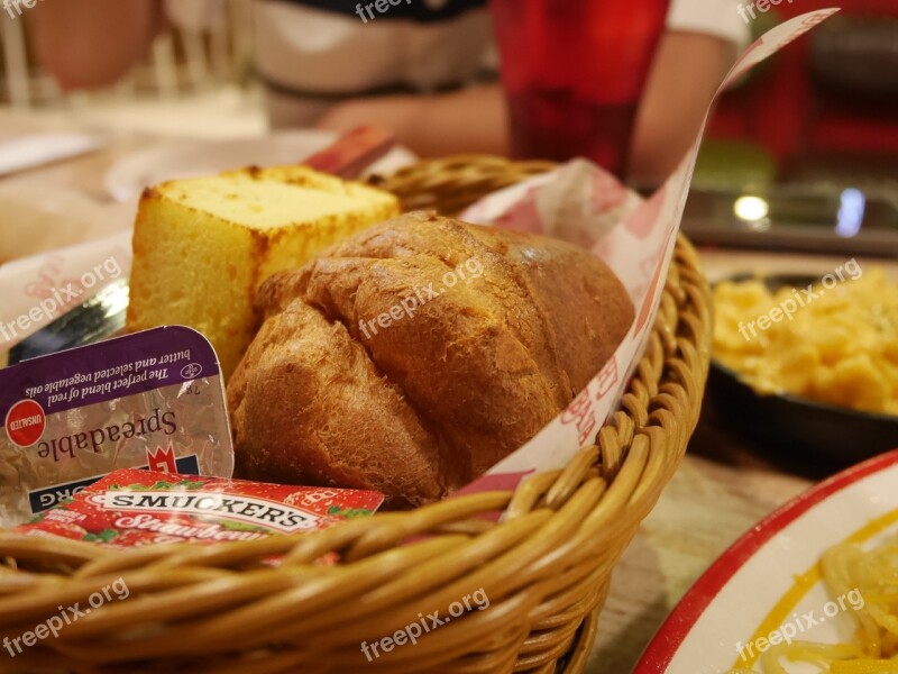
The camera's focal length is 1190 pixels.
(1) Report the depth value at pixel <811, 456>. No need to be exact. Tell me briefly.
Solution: Estimated at 341 mm.
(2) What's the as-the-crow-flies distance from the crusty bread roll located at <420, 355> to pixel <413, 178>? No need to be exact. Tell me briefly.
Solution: Best guess: 140 mm.
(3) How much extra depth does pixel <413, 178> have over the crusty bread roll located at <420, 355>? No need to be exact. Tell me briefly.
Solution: Roughly 127 mm farther from the camera.
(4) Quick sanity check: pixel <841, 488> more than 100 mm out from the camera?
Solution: Yes.
